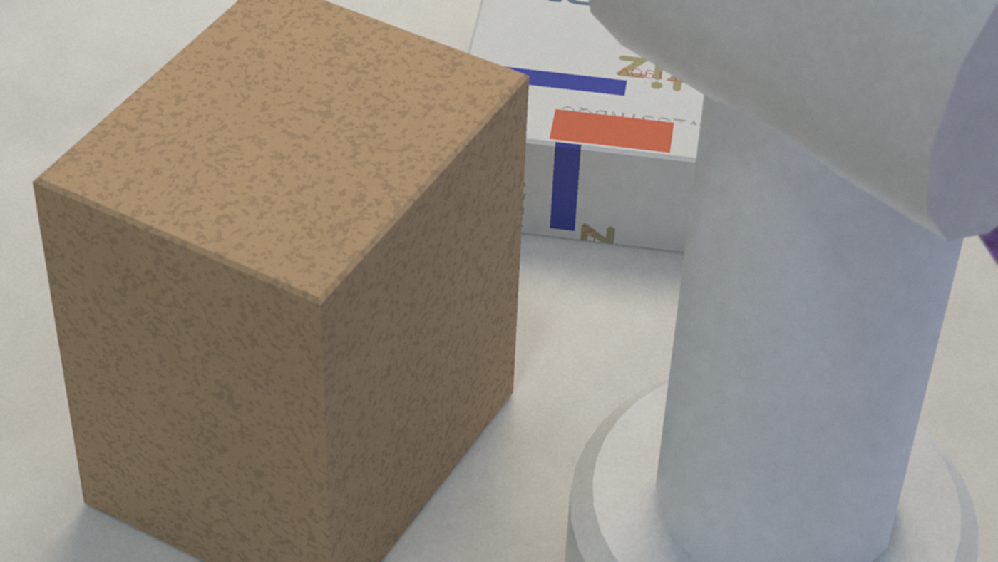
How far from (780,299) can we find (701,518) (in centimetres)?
5.9

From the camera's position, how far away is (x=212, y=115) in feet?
1.269

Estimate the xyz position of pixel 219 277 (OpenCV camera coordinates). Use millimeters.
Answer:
(-48, -1, 362)

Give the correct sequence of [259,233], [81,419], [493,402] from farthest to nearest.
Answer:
[493,402] → [81,419] → [259,233]

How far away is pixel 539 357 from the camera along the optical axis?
468 millimetres

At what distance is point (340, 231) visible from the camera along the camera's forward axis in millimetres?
365

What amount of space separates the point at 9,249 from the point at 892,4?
0.882 ft

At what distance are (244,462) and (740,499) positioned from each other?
94 mm

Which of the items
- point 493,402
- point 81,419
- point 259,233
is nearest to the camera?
point 259,233

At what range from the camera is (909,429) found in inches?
14.26

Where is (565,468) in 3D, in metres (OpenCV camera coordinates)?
(0.014, 0.040, 0.445)

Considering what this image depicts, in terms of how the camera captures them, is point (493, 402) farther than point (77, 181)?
Yes

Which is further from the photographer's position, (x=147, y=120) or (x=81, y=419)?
(x=81, y=419)

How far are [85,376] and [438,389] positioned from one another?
0.069 metres

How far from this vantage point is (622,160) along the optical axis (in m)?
0.478

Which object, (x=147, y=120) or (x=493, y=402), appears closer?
(x=147, y=120)

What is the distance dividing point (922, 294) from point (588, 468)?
0.090 meters

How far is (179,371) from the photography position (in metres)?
0.386

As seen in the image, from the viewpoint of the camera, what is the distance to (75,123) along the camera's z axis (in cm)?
52.3

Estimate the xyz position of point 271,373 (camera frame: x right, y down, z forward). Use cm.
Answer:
(-4.0, 1.6, 37.2)

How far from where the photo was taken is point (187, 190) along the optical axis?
1.218 feet

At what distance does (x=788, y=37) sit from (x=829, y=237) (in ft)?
0.135

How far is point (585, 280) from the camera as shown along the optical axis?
487 mm
